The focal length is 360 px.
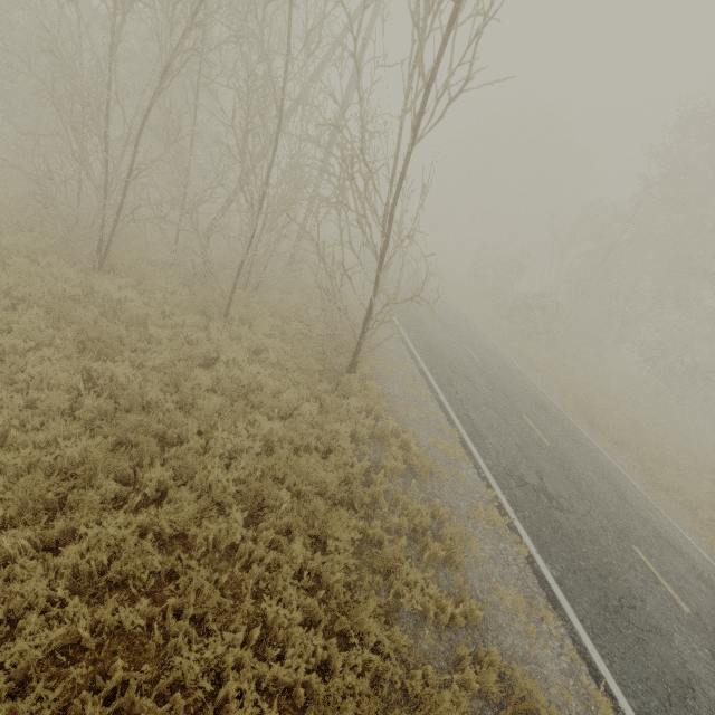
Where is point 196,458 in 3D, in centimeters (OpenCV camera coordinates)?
(-292, 183, 648)

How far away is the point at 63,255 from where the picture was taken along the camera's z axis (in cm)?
934

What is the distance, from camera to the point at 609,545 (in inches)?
342

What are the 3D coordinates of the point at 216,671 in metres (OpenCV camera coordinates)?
(-1.66, 3.70, 4.21)

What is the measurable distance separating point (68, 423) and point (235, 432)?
8.48ft

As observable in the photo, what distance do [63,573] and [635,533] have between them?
1242cm

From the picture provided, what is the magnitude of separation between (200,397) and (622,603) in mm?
9647

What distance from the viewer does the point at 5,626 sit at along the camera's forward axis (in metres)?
3.81

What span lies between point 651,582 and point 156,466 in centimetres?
1080

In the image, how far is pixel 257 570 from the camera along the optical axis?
5.13 metres

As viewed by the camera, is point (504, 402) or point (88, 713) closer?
point (88, 713)

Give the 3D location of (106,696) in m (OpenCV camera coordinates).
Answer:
(-2.60, 3.51, 3.70)

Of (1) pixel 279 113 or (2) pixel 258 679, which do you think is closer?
(2) pixel 258 679

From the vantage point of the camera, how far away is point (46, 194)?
830 centimetres

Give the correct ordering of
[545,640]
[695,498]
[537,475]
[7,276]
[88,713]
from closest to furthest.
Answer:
[88,713] → [545,640] → [7,276] → [537,475] → [695,498]

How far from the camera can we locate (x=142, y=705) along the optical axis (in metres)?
3.54

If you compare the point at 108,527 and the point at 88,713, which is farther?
the point at 108,527

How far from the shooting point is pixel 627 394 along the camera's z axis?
76.8 ft

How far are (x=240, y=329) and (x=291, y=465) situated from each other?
450 centimetres

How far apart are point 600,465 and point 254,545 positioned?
12.3 meters

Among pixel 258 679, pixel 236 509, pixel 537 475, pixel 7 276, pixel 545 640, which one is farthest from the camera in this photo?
pixel 537 475

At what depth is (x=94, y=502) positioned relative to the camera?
4734 millimetres

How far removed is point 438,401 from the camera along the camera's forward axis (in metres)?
11.7
